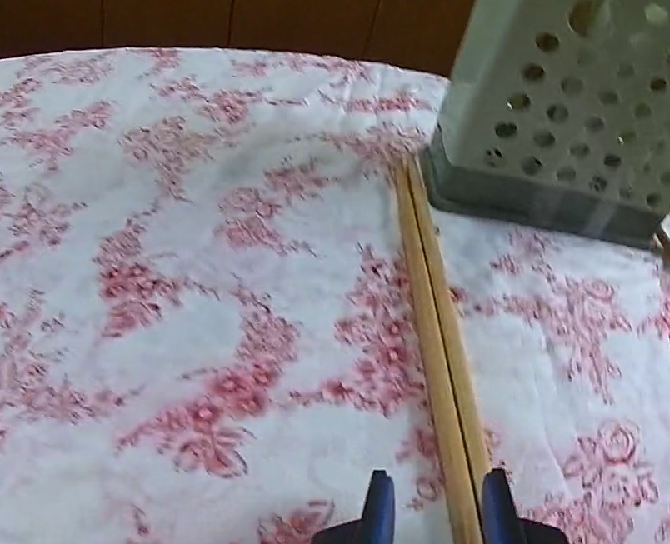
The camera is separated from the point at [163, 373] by 15 centimeters.
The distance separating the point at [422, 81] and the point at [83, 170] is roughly 23 centimeters.
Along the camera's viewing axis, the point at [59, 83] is 29 centimeters out.
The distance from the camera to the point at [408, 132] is 28 centimeters.
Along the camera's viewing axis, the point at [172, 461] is 13 centimeters out.
